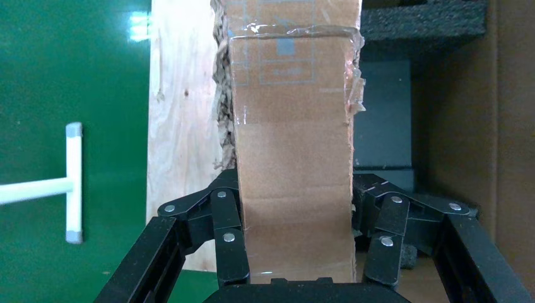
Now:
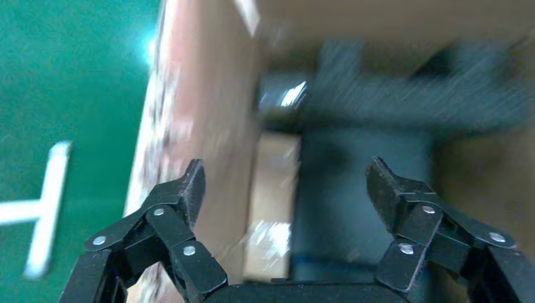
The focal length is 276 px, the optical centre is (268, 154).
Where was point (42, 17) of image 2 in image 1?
out of view
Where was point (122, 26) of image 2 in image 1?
out of view
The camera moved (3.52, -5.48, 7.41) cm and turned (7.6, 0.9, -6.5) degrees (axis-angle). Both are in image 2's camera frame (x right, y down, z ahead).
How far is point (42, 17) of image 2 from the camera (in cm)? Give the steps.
Match in image 1: out of view, so can't triangulate
Estimated depth ≈ 39.4 cm
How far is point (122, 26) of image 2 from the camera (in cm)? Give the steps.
Match in image 1: out of view, so can't triangulate
Estimated depth ≈ 37.9 cm
